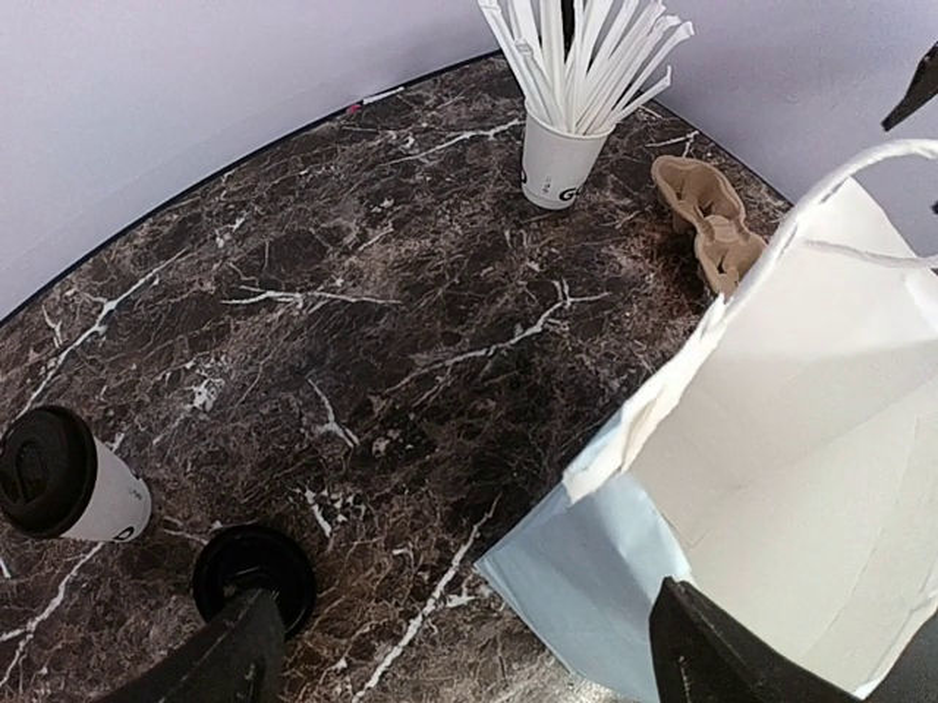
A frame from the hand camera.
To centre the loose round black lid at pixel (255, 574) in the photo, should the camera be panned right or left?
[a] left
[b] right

[a] left

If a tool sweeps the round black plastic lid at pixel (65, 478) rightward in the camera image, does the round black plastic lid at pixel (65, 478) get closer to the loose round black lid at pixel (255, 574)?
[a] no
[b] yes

[b] yes

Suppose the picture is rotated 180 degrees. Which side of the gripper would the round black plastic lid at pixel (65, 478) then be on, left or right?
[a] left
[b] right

[b] right

